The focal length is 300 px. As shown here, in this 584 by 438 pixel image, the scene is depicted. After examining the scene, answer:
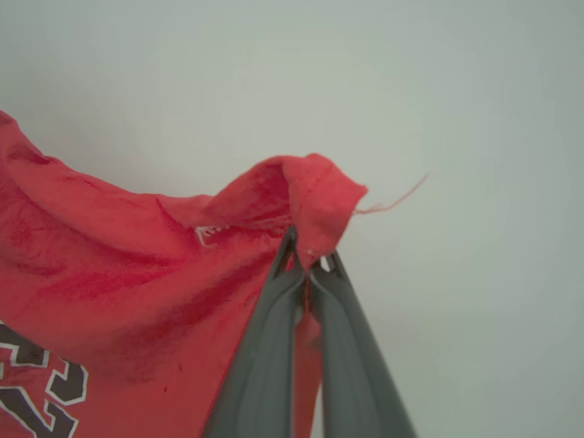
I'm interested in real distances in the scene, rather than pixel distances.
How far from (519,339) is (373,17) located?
376 millimetres

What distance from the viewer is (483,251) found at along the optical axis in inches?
12.54

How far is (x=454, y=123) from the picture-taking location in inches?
11.79

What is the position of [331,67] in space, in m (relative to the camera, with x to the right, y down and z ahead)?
(0.041, -0.156, 0.302)

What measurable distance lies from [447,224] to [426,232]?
0.079 ft

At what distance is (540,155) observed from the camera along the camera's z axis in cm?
29.1

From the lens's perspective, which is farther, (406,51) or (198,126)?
(198,126)

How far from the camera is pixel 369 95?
0.303 meters

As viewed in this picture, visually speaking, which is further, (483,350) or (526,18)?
(483,350)

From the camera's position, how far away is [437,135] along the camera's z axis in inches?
11.97

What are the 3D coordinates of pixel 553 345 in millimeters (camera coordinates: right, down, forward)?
(289, 141, 309)

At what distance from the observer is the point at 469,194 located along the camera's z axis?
1.027ft

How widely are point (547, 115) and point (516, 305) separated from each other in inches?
7.96

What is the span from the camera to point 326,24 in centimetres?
29.3

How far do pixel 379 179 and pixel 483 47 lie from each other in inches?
6.35

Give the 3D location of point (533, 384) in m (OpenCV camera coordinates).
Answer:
(0.275, 0.189, 0.320)

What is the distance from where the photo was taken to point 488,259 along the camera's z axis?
0.318 meters

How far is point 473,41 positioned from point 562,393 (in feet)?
1.299

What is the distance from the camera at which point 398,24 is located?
285mm

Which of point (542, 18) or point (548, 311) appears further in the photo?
point (548, 311)

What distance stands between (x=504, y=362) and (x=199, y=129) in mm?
440
